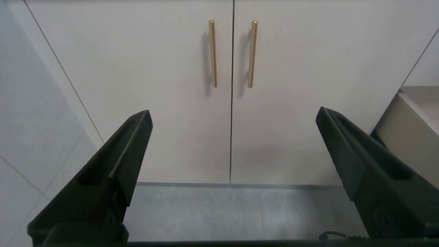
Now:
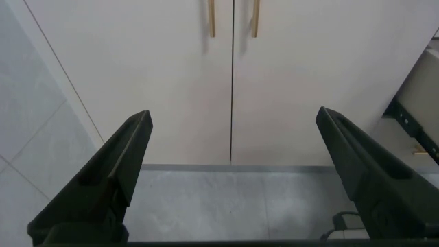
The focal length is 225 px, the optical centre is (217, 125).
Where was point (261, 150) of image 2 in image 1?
[258, 172]
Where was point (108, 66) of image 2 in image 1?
[124, 106]
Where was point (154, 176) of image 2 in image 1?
[160, 192]
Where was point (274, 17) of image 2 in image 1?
[267, 71]
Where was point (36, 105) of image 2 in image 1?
[62, 139]
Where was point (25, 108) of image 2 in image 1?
[53, 144]
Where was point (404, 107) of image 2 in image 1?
[382, 140]
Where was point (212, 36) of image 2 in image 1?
[215, 85]
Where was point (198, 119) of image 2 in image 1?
[201, 147]
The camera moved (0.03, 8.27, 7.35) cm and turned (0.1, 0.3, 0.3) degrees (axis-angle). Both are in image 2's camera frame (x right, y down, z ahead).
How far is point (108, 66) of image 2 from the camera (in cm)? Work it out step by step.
Match in image 1: (124, 106)
Lens distortion: small
Corrected for the turn = (124, 106) rotated by (-0.1, -0.3, -0.3) degrees = (123, 107)
Disparity in y = 107 - 66 = 41 px
Pixels from centre = 107 - 125 = -18 px
Depth = (focal length × move down - pixels from centre × move ahead) / disparity = (225 × 8.27 - (-18) × 7.35) / 41 = (1860.75 - (-132.3)) / 41 = 1993.05 / 41 = 48.6 cm
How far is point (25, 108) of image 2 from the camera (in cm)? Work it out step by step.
Match in image 1: (53, 144)
Lens distortion: small
Corrected for the turn = (53, 144) rotated by (-0.1, -0.3, -0.3) degrees = (51, 145)
Disparity in y = 145 - 108 = 37 px
Pixels from centre = 145 - 125 = 20 px
Depth = (focal length × move down - pixels from centre × move ahead) / disparity = (225 × 8.27 - 20 × 7.35) / 37 = (1860.75 - 147) / 37 = 1713.75 / 37 = 46.3 cm
